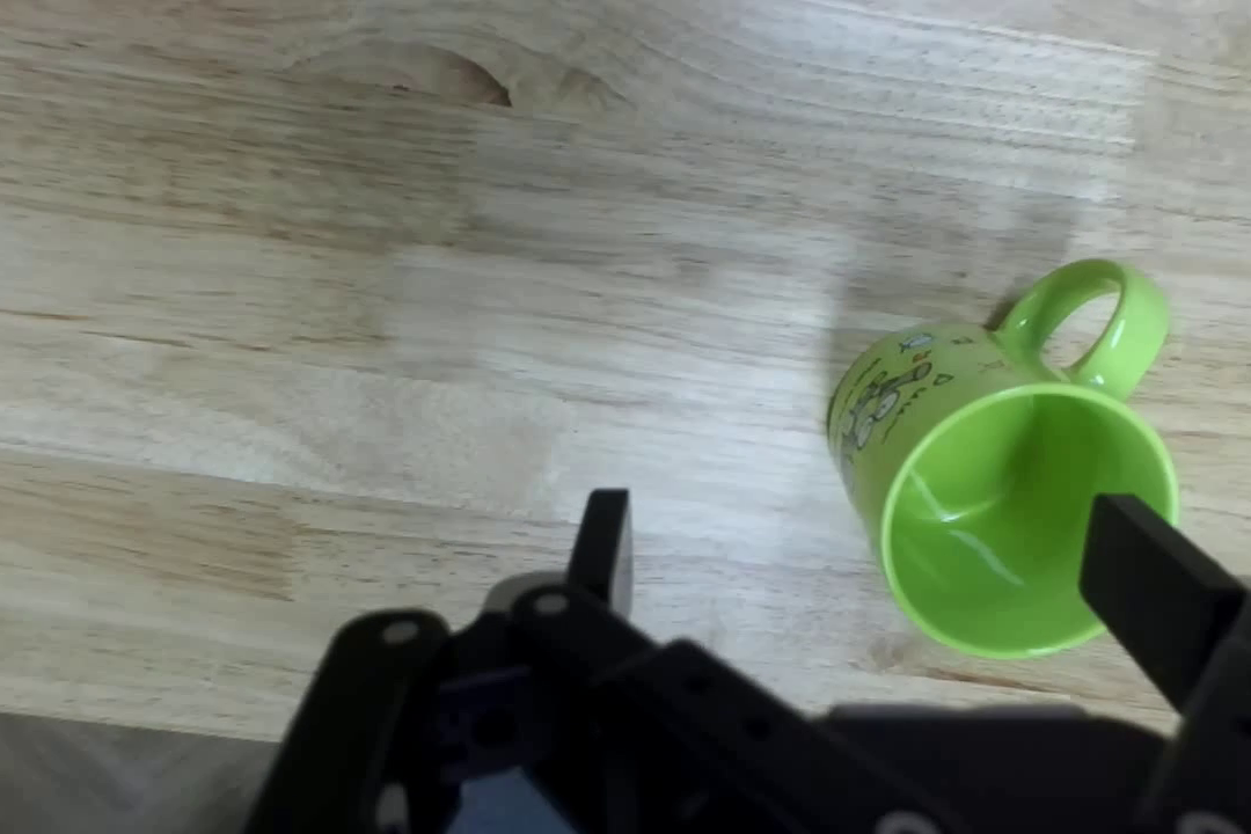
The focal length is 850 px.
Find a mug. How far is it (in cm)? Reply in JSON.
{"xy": [985, 438], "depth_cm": 32.5}
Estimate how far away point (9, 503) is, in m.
0.33
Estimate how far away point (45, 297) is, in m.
0.31
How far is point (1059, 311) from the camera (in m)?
0.29
